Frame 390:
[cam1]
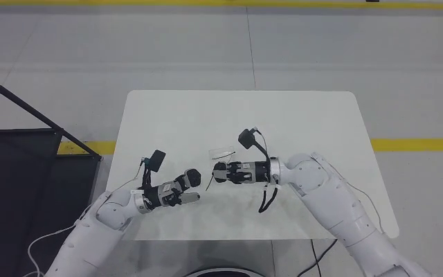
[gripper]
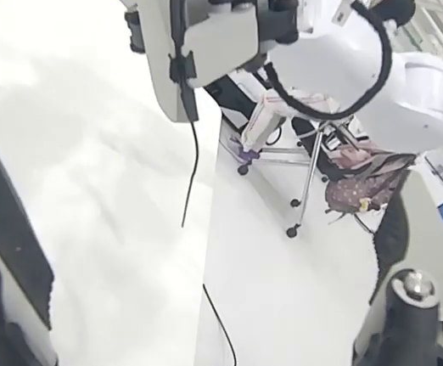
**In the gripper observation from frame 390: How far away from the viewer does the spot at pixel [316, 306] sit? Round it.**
~222cm

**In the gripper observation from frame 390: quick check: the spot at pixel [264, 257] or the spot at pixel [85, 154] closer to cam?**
the spot at pixel [85, 154]

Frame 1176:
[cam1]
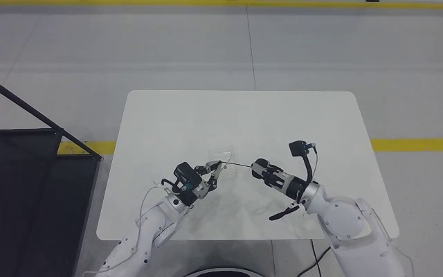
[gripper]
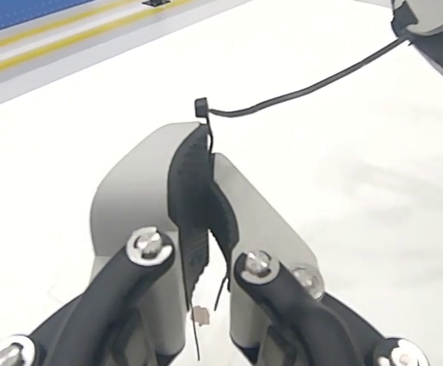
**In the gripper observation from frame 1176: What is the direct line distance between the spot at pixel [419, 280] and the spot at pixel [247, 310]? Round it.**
~21cm

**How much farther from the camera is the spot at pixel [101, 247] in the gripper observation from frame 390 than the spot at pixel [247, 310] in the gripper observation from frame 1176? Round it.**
22cm

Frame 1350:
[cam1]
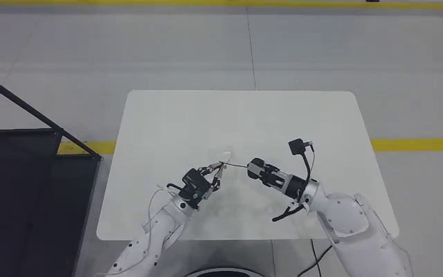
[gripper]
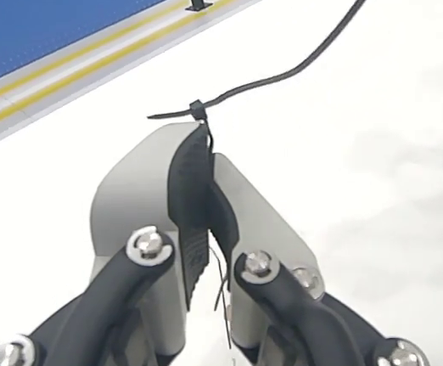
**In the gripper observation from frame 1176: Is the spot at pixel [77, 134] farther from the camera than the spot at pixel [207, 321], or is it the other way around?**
the spot at pixel [77, 134]

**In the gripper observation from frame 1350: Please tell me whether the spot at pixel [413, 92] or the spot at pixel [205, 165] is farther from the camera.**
the spot at pixel [413, 92]

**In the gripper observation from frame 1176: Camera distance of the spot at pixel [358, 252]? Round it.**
~28cm

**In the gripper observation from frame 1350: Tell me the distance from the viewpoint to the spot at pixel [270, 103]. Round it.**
~39cm

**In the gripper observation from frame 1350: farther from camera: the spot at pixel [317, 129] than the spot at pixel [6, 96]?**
nope

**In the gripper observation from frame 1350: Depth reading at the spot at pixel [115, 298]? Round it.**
~8cm

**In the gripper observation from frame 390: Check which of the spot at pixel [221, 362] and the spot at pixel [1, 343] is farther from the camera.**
the spot at pixel [221, 362]

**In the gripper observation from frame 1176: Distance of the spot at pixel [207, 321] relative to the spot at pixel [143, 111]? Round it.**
~25cm

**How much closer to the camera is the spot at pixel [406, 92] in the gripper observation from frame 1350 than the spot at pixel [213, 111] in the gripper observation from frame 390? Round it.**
34cm

